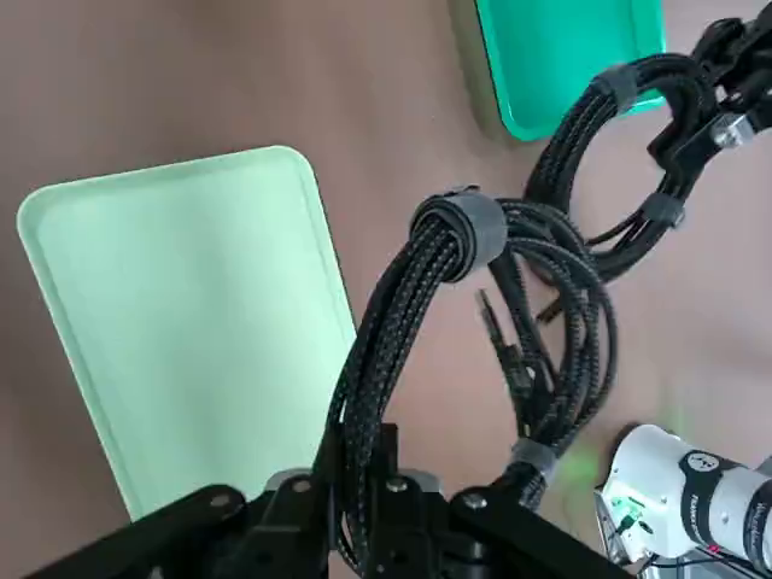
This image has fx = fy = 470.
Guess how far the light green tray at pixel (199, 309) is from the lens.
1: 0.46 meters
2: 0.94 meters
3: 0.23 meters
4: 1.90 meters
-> 1
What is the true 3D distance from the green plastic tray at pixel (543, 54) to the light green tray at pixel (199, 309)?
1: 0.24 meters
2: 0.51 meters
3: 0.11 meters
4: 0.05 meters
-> 2
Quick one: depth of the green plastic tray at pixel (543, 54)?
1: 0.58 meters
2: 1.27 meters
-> 1
